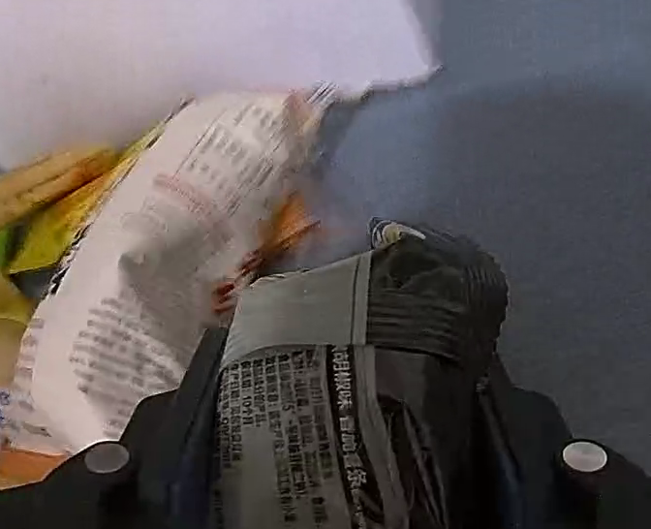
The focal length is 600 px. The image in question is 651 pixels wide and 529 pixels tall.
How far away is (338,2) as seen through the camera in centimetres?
21.4

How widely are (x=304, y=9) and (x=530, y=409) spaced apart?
0.18 meters

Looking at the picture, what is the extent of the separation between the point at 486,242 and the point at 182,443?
0.13m

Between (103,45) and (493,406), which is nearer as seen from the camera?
(493,406)

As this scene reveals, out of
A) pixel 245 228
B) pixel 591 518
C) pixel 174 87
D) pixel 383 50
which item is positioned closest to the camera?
pixel 591 518

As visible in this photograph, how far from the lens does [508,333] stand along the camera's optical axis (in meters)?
0.16

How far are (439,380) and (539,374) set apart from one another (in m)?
0.07

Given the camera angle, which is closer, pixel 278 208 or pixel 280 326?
pixel 280 326

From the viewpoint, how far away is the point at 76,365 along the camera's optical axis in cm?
13.4

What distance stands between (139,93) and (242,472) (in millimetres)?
226

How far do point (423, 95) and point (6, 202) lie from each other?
19.4 centimetres

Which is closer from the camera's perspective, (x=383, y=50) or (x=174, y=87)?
(x=383, y=50)

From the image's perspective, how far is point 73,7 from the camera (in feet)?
0.75

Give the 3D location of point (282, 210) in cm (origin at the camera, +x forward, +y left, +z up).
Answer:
(20.8, 1.5, 1.9)

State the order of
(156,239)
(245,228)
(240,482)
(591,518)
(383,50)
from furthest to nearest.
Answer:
(383,50) > (245,228) > (156,239) > (240,482) > (591,518)

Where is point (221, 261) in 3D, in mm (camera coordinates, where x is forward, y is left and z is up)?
(173, 30, 1)

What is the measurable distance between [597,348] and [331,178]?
0.399ft

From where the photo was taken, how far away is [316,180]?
9.15 inches

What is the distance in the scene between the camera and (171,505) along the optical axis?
0.07 meters

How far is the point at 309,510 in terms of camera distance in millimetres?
84

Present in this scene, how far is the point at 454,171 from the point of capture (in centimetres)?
20.4

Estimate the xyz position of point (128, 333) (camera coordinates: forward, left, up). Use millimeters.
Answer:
(140, 48, -18)

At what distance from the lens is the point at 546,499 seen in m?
0.07
